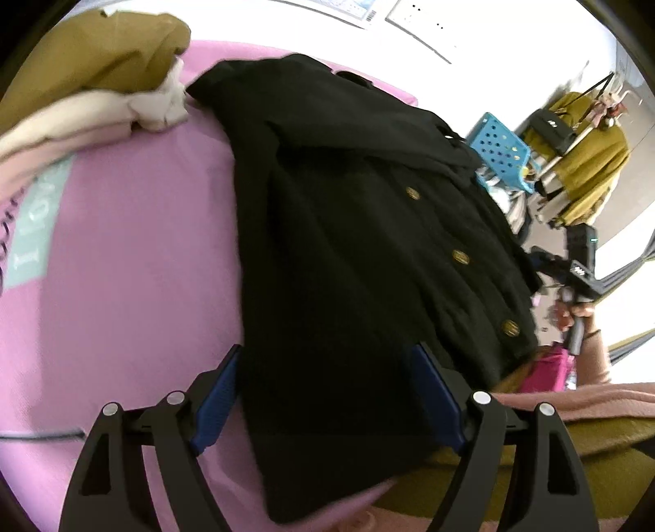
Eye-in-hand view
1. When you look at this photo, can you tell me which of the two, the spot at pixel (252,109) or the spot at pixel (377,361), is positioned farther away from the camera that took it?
The spot at pixel (252,109).
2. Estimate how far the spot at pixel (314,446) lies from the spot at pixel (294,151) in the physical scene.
~199 mm.
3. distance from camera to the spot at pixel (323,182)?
~180 mm.
